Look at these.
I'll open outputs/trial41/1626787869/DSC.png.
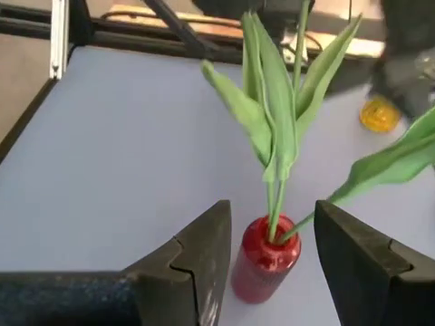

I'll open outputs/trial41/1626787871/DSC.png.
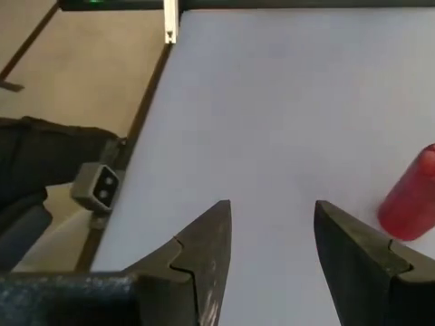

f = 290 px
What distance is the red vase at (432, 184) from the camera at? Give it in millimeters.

212 mm

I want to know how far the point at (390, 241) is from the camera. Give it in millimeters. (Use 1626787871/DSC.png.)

69 mm

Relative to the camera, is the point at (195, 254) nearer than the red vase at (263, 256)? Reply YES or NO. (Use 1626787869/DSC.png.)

YES

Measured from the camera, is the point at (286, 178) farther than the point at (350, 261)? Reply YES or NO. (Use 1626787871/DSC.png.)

YES

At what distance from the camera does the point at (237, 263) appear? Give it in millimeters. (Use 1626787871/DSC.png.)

315 mm

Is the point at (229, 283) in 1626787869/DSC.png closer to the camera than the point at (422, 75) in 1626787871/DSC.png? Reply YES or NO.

YES

